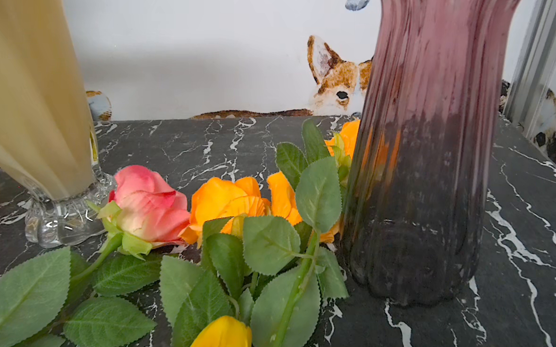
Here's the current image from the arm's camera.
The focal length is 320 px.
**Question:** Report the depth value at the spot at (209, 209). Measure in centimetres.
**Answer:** Roughly 26.0 cm.

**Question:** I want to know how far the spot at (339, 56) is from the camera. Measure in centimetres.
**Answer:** The depth is 46.4 cm.

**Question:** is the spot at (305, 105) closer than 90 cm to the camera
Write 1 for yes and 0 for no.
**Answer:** 1

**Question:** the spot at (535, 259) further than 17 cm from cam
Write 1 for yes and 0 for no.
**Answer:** 1

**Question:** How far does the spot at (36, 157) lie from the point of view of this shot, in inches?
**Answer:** Close to 11.2 in.

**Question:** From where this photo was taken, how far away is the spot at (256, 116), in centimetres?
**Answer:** It's about 53.5 cm away.

